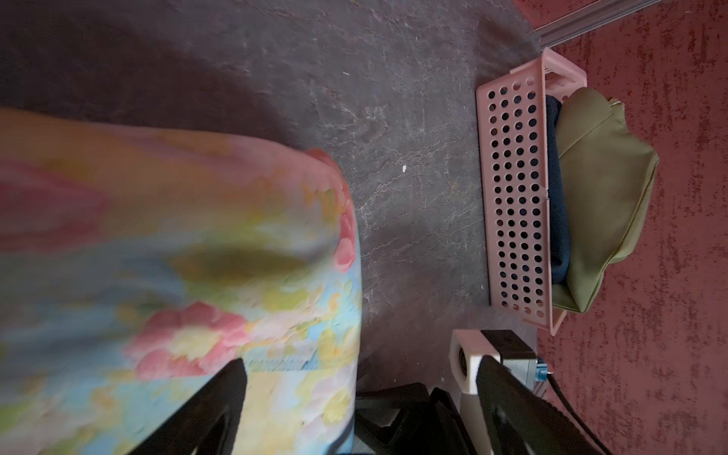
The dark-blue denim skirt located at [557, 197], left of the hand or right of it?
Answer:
right
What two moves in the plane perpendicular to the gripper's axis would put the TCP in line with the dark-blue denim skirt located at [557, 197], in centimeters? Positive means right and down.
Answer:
[23.7, 2.3]
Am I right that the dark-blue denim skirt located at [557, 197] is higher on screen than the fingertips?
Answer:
yes
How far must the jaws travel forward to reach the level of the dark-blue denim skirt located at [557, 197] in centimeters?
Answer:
22.7
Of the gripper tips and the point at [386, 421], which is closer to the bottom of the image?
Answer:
the point at [386, 421]
